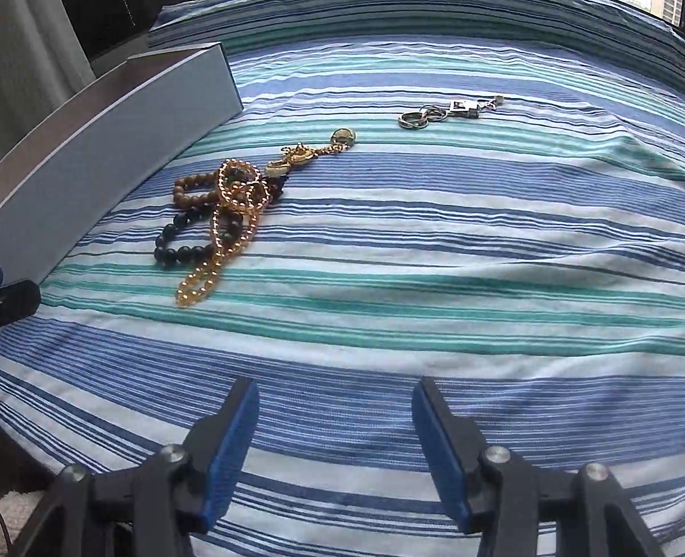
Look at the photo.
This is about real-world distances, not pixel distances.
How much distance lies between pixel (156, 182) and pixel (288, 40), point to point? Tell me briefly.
Looks like 0.454 m.
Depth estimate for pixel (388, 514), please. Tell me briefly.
The camera is 0.139 m from pixel (388, 514).
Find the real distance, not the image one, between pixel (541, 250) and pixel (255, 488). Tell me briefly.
Somewhere around 0.230 m.
